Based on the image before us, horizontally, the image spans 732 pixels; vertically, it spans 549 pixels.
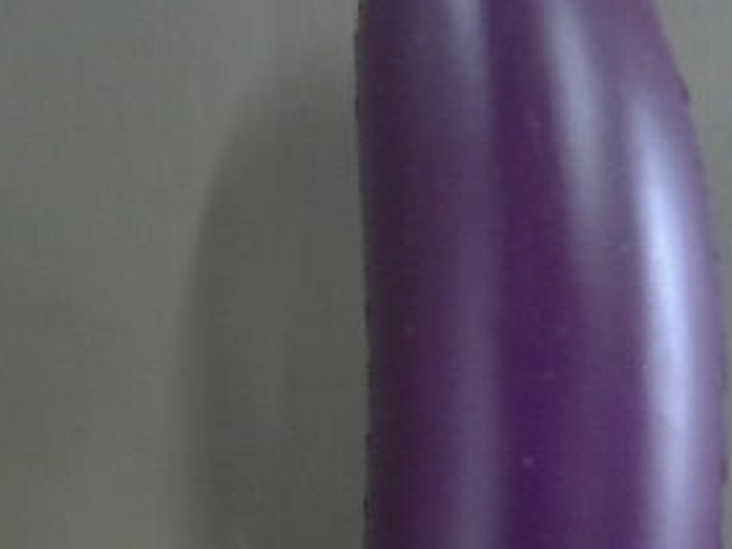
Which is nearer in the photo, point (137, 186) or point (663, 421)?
point (663, 421)

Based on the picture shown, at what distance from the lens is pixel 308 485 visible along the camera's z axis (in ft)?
0.637

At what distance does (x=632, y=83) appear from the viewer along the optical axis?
0.455 ft

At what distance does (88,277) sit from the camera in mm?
196

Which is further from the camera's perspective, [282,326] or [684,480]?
[282,326]

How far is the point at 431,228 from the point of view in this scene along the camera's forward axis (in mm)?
140

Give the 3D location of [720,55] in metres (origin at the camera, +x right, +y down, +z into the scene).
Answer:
(0.059, -0.036, 0.198)

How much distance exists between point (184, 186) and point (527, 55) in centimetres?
7.6

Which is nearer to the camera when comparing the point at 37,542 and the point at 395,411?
the point at 395,411

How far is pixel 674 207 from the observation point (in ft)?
0.444

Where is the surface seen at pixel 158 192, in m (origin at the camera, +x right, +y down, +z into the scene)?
(-0.034, -0.013, 0.197)

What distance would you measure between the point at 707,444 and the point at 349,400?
74mm

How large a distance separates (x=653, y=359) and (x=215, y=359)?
0.086m

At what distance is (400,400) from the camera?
0.141 metres

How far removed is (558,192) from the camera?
134 mm

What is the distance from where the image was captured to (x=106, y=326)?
0.196 m

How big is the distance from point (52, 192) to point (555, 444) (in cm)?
10.4

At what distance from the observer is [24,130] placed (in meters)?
0.197

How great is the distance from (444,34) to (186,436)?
8.4cm

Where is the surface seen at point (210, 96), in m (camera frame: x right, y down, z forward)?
(-0.026, -0.029, 0.198)

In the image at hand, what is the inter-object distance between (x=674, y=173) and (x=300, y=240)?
7.6 cm
